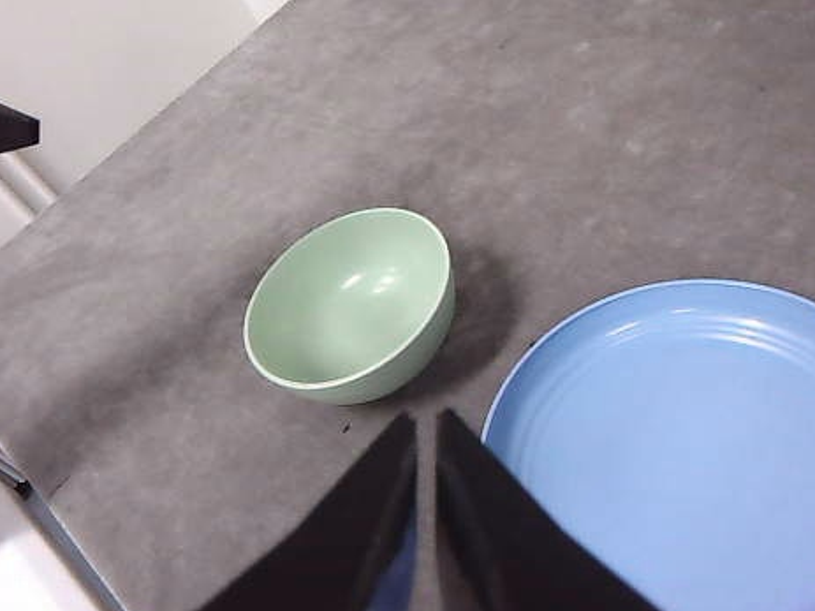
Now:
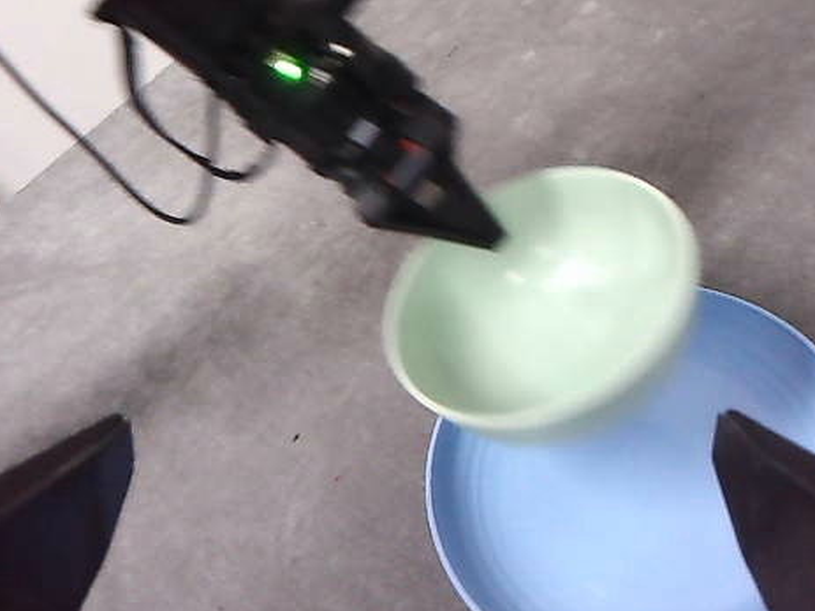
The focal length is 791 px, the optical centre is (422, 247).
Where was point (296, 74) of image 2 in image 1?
moved
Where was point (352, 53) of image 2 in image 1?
moved
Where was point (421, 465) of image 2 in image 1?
hidden
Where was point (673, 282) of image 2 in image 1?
moved
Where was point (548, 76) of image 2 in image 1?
[602, 68]
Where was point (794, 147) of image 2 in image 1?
out of view
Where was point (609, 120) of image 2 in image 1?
[665, 113]
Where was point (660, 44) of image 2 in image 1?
[719, 35]
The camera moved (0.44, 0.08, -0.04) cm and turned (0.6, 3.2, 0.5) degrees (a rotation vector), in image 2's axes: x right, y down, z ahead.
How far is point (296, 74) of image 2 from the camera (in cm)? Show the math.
Same point in image 1: it moved, so can't triangulate
Estimated depth ≈ 31.5 cm
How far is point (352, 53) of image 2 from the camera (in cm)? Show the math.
Same point in image 1: it moved, so can't triangulate
Estimated depth ≈ 31.9 cm
